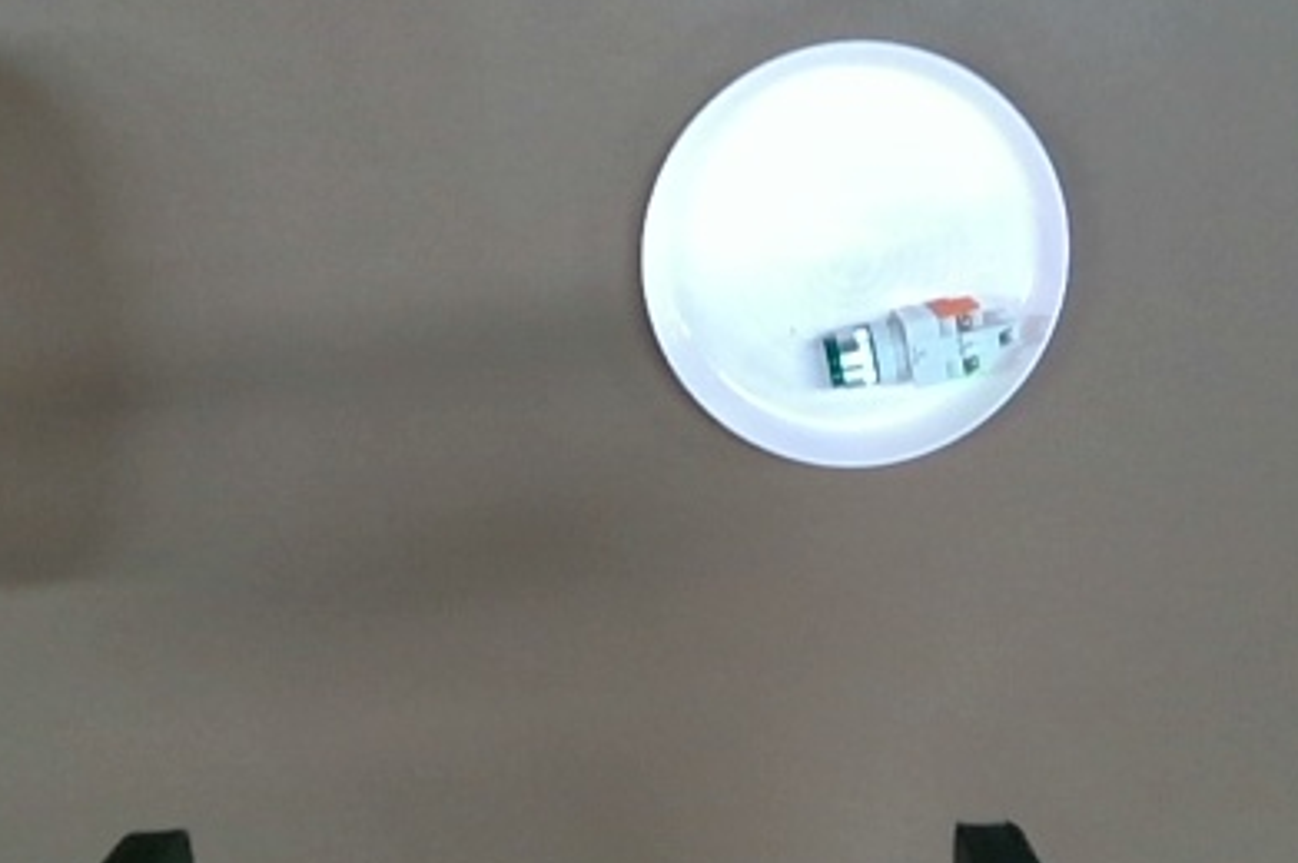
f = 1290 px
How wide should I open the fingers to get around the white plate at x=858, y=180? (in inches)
7.3 inches
